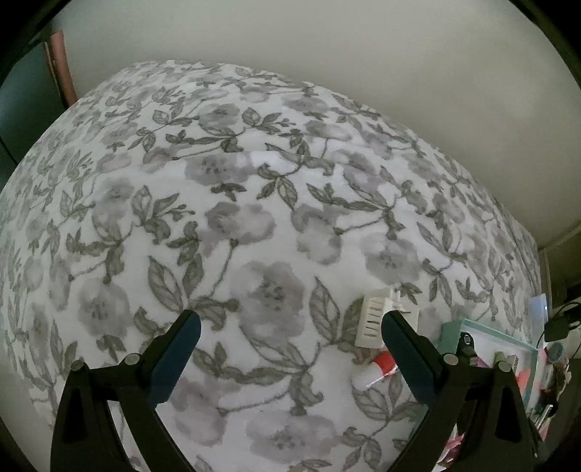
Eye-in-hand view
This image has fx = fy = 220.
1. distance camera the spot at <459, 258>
9.1 inches
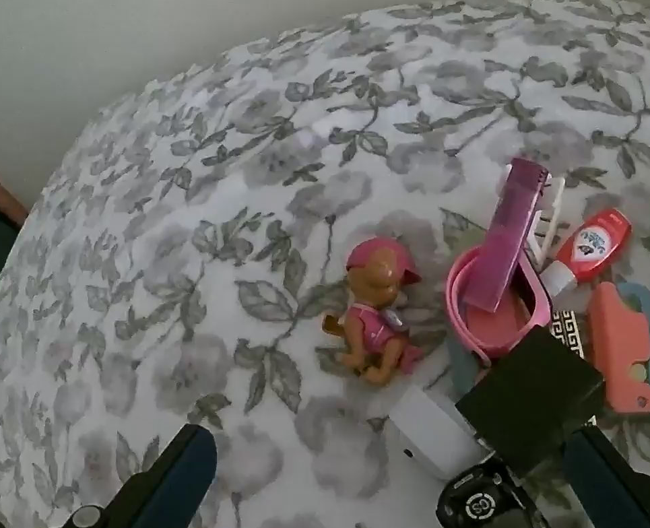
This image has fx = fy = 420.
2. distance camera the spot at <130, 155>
20.2 inches
